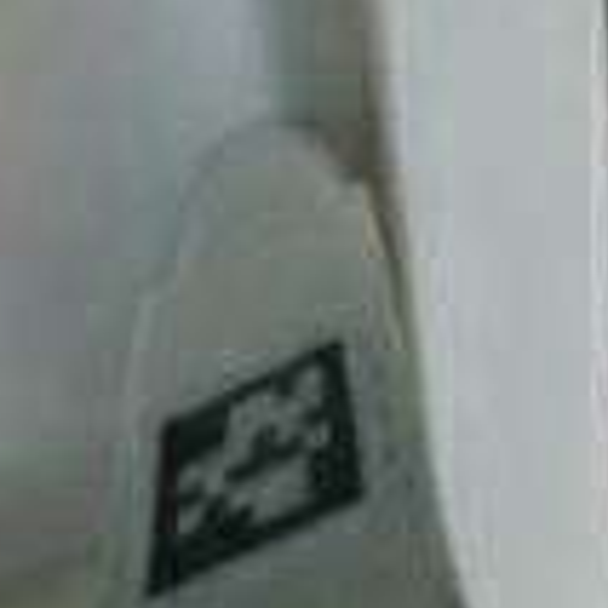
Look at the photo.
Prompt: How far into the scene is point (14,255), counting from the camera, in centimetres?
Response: 14.1

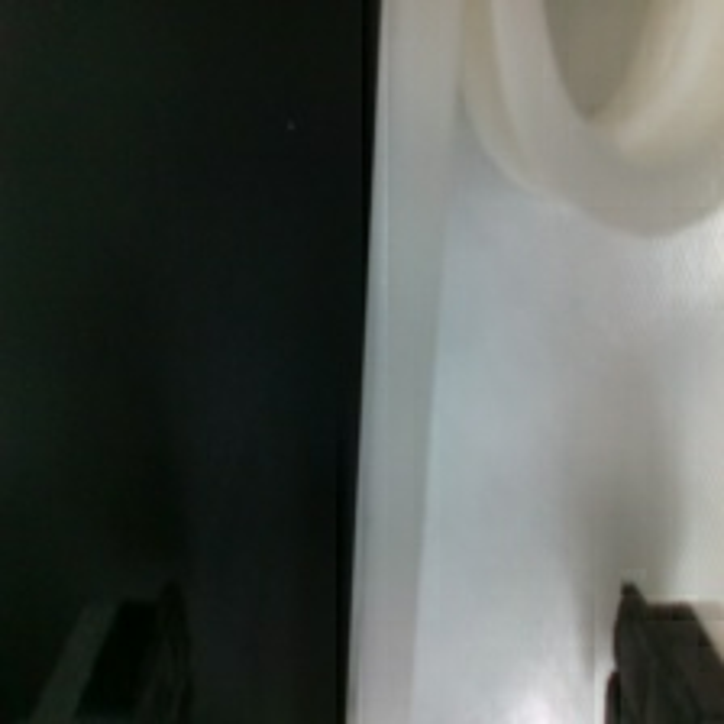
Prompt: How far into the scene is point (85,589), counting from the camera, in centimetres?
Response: 9.6

